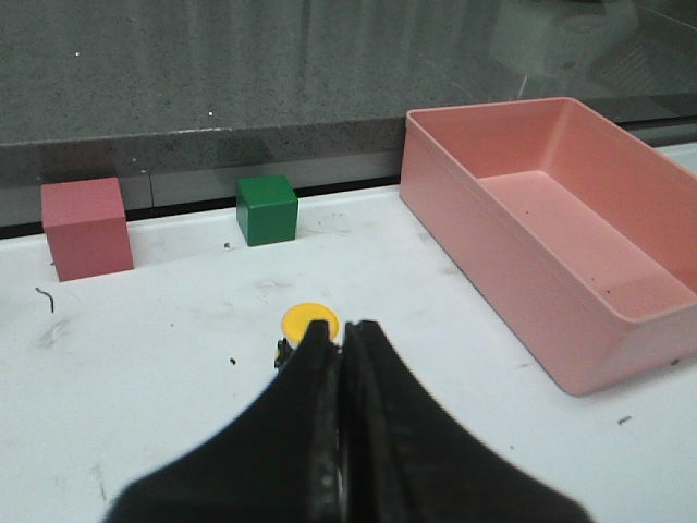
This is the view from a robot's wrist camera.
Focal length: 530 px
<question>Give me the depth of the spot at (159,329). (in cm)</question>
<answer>42.7 centimetres.</answer>
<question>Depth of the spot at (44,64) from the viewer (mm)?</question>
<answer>550 millimetres.</answer>
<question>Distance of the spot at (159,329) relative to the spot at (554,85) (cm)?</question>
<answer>56.7 centimetres.</answer>
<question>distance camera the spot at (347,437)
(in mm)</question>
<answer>105 millimetres.</answer>
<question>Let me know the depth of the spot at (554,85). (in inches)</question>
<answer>27.5 inches.</answer>
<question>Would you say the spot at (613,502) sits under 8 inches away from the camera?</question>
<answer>Nope.</answer>
